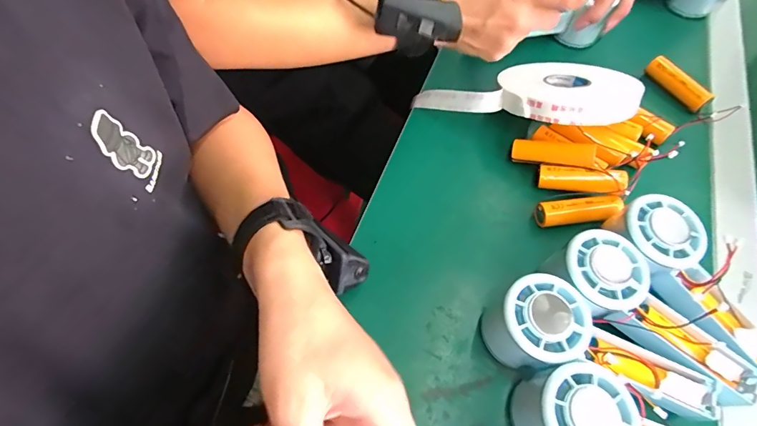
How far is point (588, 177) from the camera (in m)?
0.35
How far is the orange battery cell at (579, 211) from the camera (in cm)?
35.5
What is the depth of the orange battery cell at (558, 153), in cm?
37.3
